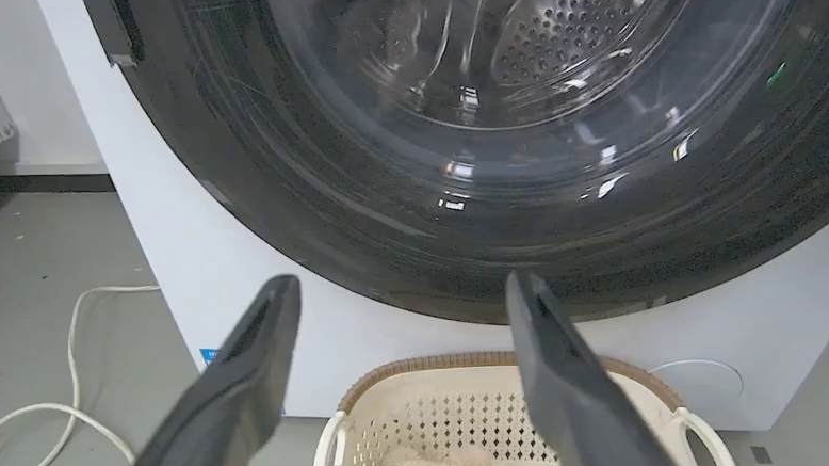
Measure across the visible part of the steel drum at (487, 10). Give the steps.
Physical size ≈ 22.1 cm
Endpoints: (347, 10), (682, 10)
Size in pixels = 682 − 347 = 335 px
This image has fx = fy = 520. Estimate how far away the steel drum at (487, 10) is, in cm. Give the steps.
Distance from the camera = focal length × physical size / size in pixels = 520 × 22.1 / 335 = 34.3 cm
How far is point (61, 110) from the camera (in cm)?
96.4
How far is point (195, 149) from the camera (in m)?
0.339
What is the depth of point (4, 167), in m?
1.045
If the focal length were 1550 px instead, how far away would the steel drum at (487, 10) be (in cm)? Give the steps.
Distance from the camera = focal length × physical size / size in pixels = 1550 × 22.1 / 335 = 102.3 cm
